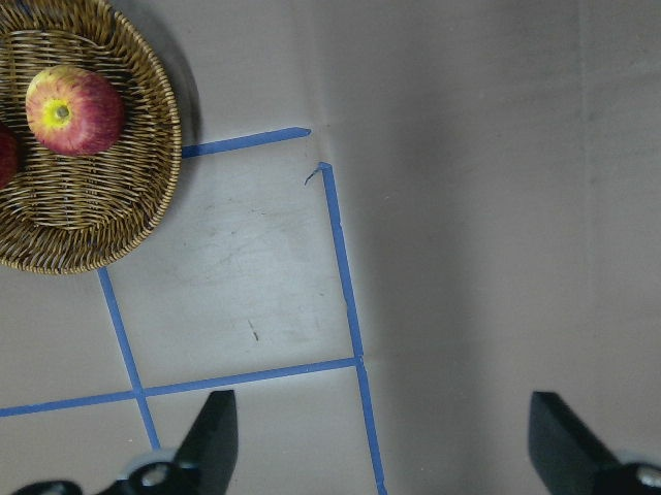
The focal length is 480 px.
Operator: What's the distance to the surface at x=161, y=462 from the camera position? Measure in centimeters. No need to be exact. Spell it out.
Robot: ten centimetres
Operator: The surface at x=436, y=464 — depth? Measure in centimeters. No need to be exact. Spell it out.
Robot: fifty-three centimetres
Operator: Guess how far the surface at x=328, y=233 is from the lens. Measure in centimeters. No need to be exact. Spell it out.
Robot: forty-six centimetres
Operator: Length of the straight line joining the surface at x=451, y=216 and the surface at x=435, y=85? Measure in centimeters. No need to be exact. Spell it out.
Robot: twelve centimetres
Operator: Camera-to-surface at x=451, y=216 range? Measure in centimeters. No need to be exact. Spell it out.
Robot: forty-six centimetres
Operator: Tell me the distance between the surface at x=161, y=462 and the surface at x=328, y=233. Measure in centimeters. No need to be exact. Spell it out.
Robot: thirty-seven centimetres
